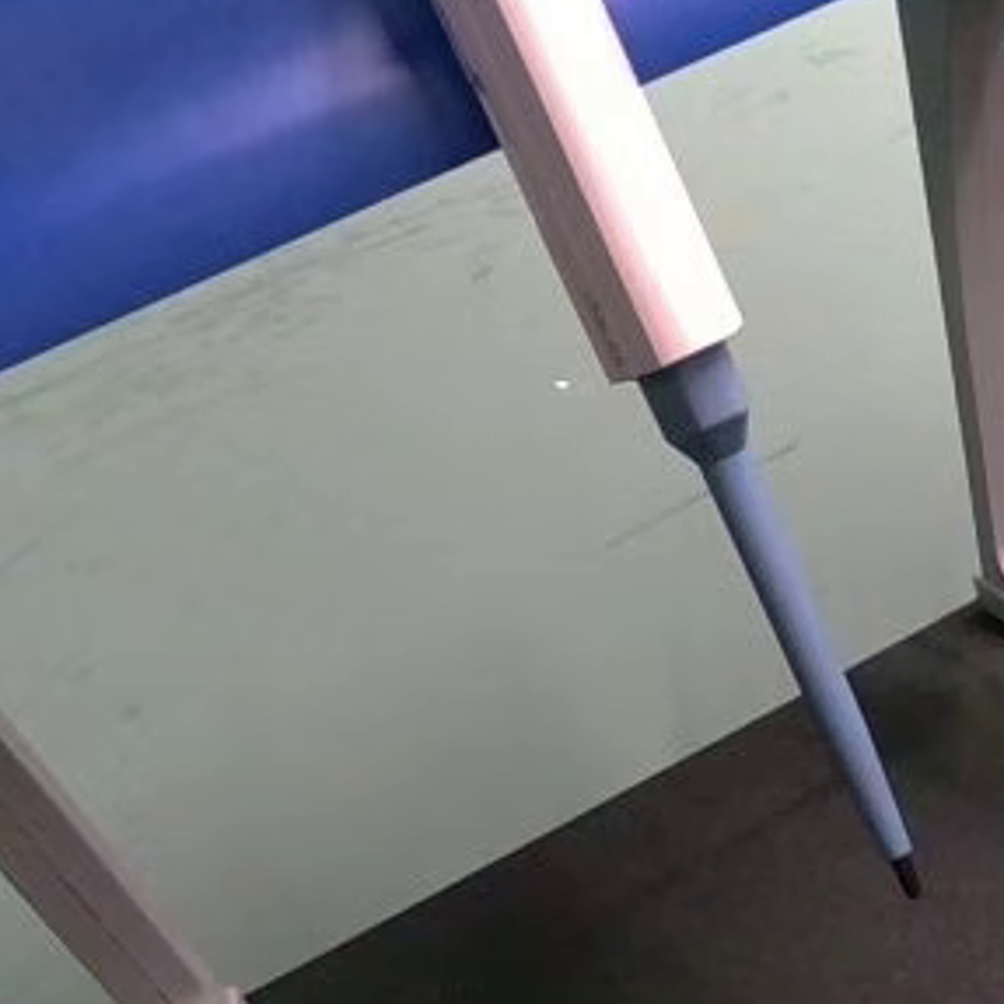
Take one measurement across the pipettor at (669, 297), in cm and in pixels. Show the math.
Real size ~ 2.4 cm
Edges: (590, 335), (723, 273)
Size in pixels = sqrt((723 - 590)**2 + (335 - 273)**2) = 147 px
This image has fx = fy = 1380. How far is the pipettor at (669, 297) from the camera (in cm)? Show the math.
Depth = focal length * real size / size in pixels = 1380 * 2.4 / 147 = 22.5 cm
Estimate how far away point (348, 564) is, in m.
0.67
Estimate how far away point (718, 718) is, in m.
0.75
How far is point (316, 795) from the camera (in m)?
0.69
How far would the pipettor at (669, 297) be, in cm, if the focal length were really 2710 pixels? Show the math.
Depth = focal length * real size / size in pixels = 2710 * 2.4 / 147 = 44.2 cm
